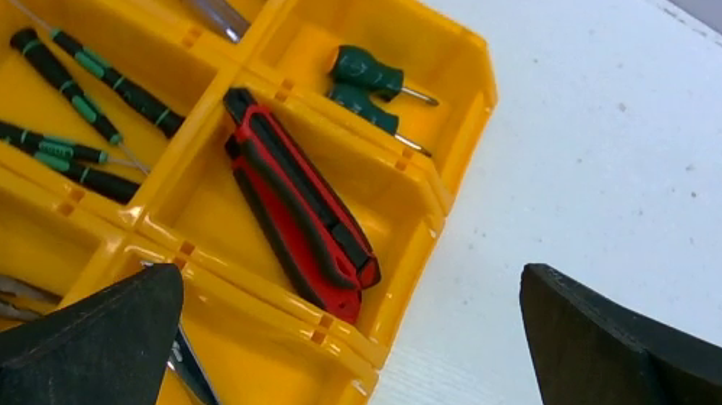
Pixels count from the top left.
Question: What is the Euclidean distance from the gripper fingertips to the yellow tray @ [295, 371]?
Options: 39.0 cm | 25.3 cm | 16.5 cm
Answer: 25.3 cm

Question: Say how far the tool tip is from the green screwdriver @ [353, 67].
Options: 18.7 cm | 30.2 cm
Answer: 30.2 cm

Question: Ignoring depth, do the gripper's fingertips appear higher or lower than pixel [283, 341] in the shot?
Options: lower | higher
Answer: higher

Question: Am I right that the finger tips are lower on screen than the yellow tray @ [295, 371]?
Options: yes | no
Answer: no

